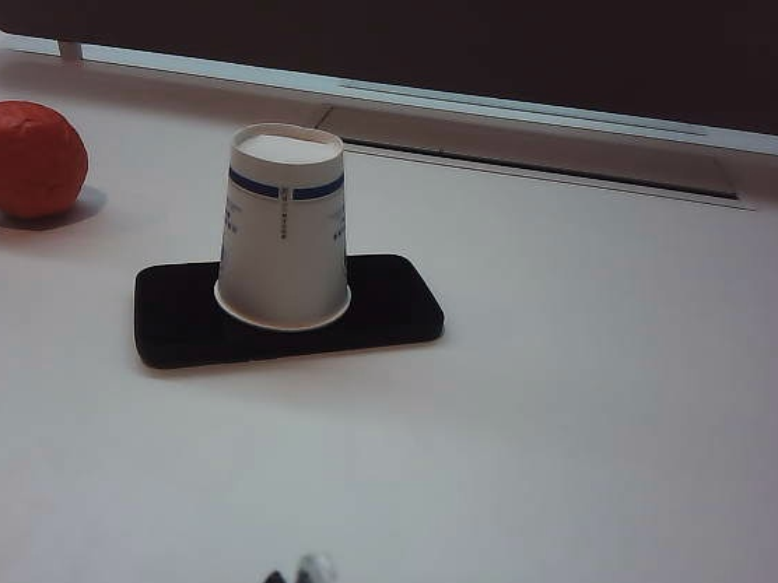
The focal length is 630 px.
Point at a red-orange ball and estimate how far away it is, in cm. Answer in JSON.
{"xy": [23, 158], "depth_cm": 38.4}
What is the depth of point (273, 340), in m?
0.323
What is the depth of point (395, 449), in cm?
28.1
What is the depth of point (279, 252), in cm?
30.4
